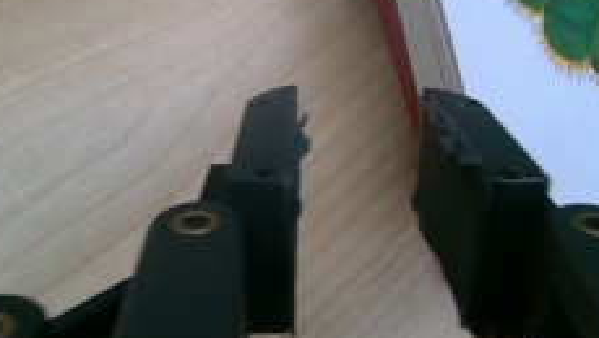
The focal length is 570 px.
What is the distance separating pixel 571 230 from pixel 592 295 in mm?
12

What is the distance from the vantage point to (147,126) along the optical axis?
5.63 inches

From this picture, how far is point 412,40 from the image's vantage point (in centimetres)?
14.1

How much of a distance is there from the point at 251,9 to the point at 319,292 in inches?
3.19

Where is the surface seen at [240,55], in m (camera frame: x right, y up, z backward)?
(-0.016, 0.032, -0.156)

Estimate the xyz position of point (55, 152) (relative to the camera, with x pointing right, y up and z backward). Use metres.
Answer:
(-0.058, 0.004, -0.135)

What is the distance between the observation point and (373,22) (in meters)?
0.173

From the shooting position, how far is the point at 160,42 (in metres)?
0.149

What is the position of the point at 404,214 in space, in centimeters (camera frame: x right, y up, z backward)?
(3.0, -1.3, -16.1)

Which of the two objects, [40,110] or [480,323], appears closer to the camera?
[480,323]

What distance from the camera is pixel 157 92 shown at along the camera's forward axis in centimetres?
14.6

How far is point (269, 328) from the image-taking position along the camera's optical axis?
8.4cm

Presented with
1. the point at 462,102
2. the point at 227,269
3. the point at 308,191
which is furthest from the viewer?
the point at 308,191

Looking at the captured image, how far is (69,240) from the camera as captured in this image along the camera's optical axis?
0.431ft

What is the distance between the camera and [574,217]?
0.075 metres

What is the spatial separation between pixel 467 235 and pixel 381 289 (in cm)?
7.6

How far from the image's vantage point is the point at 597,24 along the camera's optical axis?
14.1cm

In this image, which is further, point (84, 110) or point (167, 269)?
point (84, 110)

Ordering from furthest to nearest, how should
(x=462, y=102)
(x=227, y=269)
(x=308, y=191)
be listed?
(x=308, y=191), (x=462, y=102), (x=227, y=269)

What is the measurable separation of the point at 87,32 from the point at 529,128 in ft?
0.366

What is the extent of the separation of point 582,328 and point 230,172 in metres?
0.047

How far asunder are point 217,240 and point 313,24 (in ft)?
0.359
